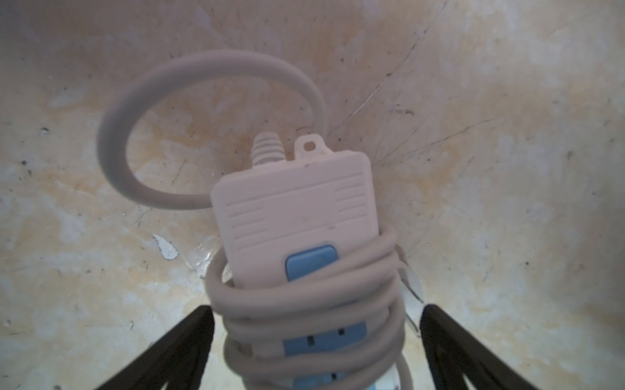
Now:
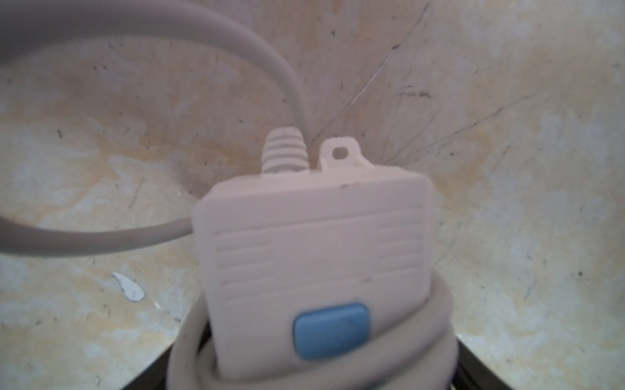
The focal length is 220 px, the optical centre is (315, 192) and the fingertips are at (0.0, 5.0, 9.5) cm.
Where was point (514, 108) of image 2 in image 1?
[478, 128]
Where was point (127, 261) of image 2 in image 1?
[166, 226]
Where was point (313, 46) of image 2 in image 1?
[326, 69]
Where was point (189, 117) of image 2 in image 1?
[227, 115]
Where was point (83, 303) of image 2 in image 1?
[126, 257]
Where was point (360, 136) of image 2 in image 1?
[358, 140]
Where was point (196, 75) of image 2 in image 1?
[234, 83]
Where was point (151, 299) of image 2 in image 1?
[182, 259]
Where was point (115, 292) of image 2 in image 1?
[154, 251]
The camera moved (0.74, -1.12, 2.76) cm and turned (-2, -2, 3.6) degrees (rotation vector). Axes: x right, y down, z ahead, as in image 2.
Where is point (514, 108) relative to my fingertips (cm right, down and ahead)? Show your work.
In image 1: (478, 128)
Lens distortion: small
Without the rotation = (478, 128) rotated by (2, 2, -3.6) degrees = (487, 107)
Parallax in x = 487 - 514 = -27 px
Pixels from centre = 487 - 315 = 172 px
Depth = (focal length * move right - pixels from centre * move ahead) / parallax = (220 * 0.74 - 172 * 2.76) / (-27) = (162.8 - 474.72) / (-27) = -311.92 / (-27) = 11.6 cm
Right of the camera ~ 10.5 cm
Down from the camera ~ -4.2 cm
From the fingertips = (right, down, depth) - fingertips = (10.5, -4.2, 11.6) - (0.0, 5.0, 9.5) = (10.5, -9.2, 2.1) cm
Is that point where the fingertips would close? no
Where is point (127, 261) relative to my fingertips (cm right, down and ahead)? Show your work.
In image 1: (166, 226)
Lens distortion: small
Without the rotation = (166, 226) rotated by (2, 2, -3.6) degrees = (180, 226)
Parallax in x = 180 - 127 = 53 px
Pixels from centre = 180 - 315 = -135 px
Depth = (focal length * move right - pixels from centre * move ahead) / parallax = (220 * 0.74 - (-135) * 2.76) / 53 = (162.8 - (-372.6)) / 53 = 535.4 / 53 = 10.1 cm
Right of the camera ~ -8.7 cm
Down from the camera ~ 3.0 cm
From the fingertips = (right, down, depth) - fingertips = (-8.7, 3.0, 10.1) - (0.0, 5.0, 9.5) = (-8.7, -2.0, 0.6) cm
Is that point where the fingertips would close? no
